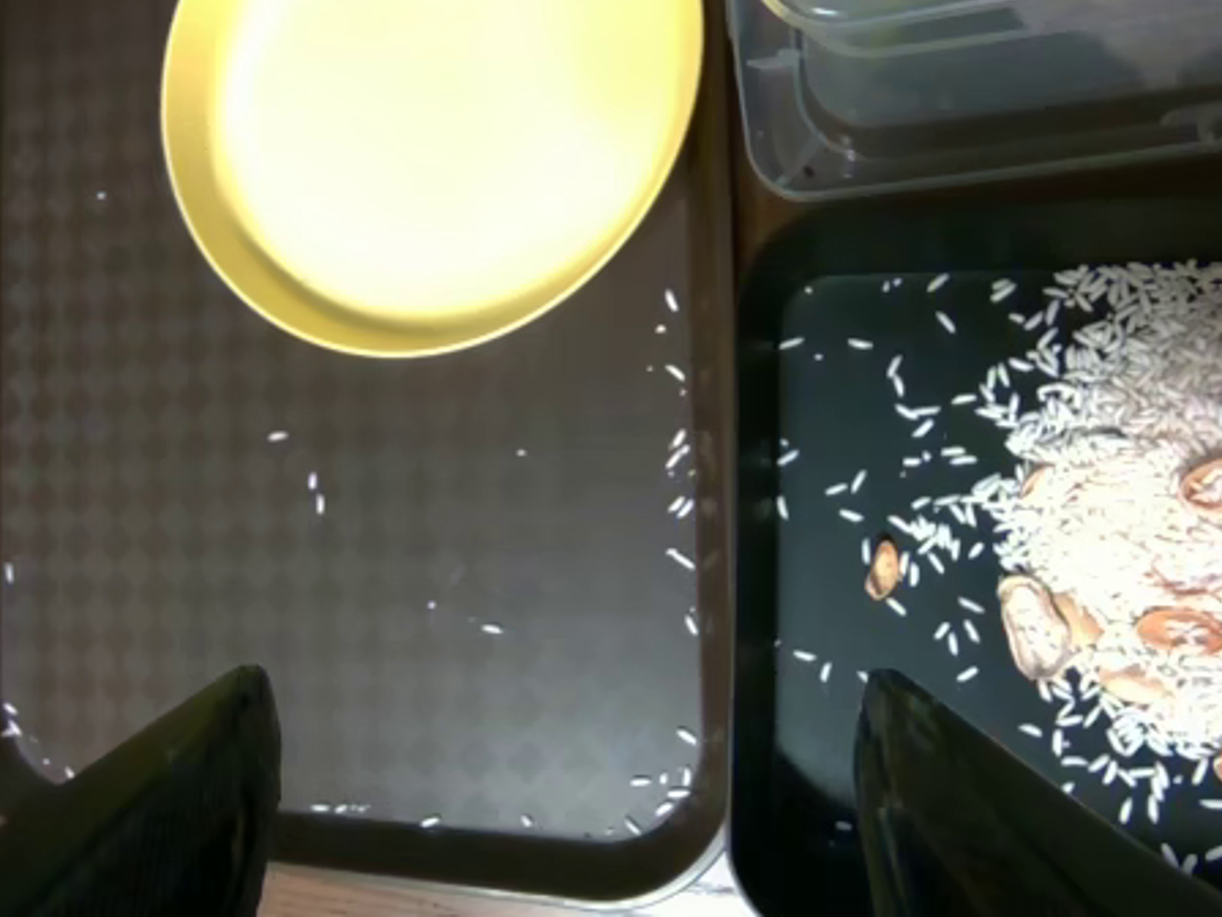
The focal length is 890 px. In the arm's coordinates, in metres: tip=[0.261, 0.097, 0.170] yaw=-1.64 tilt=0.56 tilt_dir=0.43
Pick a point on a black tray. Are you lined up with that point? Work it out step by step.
Black tray: pixel (816, 394)
Spot straight below the gripper: (723, 579)
Offset right in the picture ≈ 0.025 m
Offset up in the picture ≈ 0.054 m
Picture right, in the arm's axes = (cos(yaw), sin(yaw)) = (cos(-1.64), sin(-1.64)) = (-0.069, -0.998)
Picture up, in the arm's axes = (-sin(yaw), cos(yaw)) = (0.998, -0.069)
Move = offset right × picture right + offset up × picture up = 0.025 × (-0.069, -0.998) + 0.054 × (0.998, -0.069) = (0.052, -0.029) m
New position = tip + move = (0.261, 0.097) + (0.052, -0.029) = (0.313, 0.068) m
Length of the move = √(0.052² + (-0.029)²) = 0.060 m
Lined up (within 0.02 m)? 0.060 ≥ 0.02, so no
